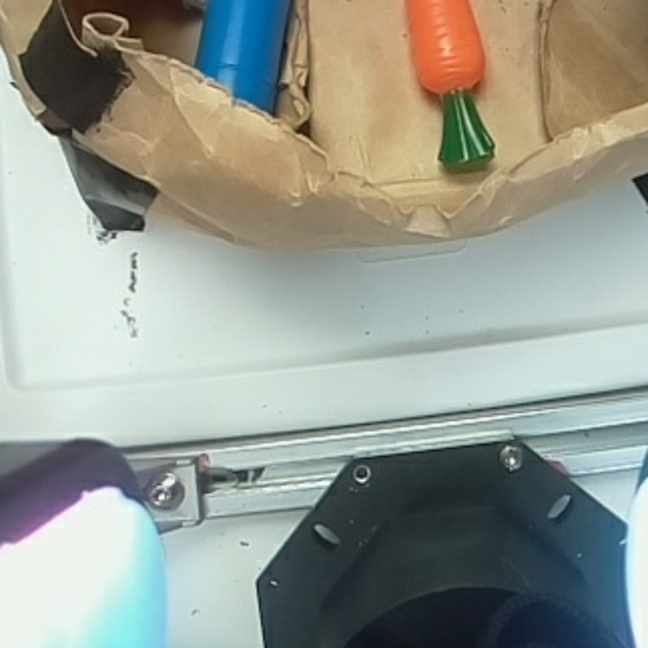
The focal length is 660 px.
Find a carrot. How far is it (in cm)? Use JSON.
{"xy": [440, 17], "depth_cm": 27.9}
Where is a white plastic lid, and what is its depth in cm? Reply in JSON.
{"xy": [422, 309], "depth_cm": 29.0}
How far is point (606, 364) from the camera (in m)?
0.28
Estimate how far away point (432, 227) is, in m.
0.16
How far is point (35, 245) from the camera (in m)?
0.30
